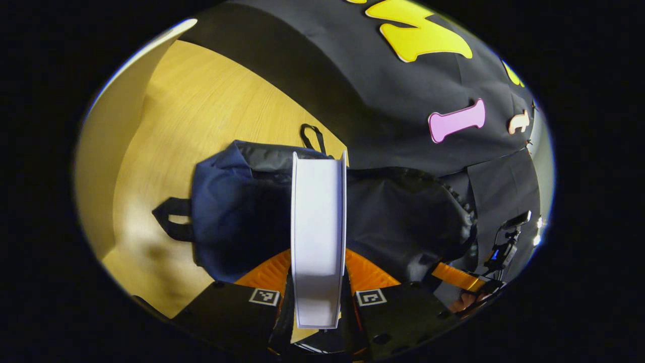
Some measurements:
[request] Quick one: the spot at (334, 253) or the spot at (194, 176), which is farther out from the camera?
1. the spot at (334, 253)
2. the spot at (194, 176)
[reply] 2
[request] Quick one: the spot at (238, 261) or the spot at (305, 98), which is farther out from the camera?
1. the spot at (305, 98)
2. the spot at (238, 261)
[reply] 1
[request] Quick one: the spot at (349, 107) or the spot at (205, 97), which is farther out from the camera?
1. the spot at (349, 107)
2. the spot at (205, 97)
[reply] 1
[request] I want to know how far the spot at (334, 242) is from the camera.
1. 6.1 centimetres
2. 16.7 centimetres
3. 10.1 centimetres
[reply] 3
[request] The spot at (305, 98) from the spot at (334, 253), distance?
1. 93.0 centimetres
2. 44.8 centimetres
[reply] 2
